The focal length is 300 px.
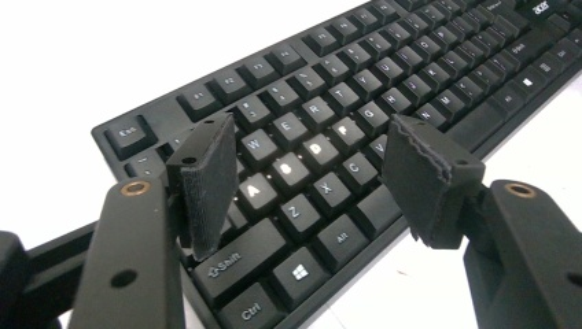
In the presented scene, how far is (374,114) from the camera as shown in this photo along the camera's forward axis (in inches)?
6.31

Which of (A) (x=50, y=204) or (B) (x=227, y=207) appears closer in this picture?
(B) (x=227, y=207)

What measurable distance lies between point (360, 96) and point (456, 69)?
0.222 ft

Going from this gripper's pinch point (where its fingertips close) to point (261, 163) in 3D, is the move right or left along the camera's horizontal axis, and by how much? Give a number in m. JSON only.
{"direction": "left", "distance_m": 0.019}

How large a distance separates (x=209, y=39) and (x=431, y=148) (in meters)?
0.171

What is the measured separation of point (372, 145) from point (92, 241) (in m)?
0.125

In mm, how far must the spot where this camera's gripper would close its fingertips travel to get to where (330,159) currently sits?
40

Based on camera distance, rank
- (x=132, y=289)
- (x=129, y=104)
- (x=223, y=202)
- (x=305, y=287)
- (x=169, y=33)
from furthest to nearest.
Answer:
1. (x=169, y=33)
2. (x=129, y=104)
3. (x=305, y=287)
4. (x=223, y=202)
5. (x=132, y=289)

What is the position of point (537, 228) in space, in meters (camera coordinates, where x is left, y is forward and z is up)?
(-0.051, 0.062, -0.013)

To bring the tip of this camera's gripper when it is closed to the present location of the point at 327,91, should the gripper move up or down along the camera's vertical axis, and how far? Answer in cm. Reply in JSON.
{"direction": "up", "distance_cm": 3.6}

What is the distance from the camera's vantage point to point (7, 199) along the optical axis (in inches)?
5.50

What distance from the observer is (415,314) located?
0.135 meters

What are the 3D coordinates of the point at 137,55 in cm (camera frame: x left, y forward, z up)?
(9.7, 18.8, 6.9)

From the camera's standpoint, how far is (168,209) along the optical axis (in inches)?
2.75

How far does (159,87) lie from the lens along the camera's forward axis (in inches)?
7.02

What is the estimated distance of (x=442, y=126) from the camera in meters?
0.165

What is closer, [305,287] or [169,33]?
[305,287]

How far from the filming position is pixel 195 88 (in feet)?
0.508

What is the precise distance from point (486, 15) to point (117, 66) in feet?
0.838

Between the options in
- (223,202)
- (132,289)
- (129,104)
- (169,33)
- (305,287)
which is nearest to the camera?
(132,289)

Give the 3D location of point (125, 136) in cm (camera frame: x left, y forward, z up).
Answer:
(7.7, 13.8, 1.3)

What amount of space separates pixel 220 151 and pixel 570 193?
0.674ft

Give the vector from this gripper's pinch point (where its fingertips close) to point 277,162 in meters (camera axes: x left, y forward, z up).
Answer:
(0.011, 0.033, -0.004)

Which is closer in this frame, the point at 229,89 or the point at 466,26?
the point at 229,89

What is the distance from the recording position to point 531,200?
0.069 meters

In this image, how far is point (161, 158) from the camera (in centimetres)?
13.6
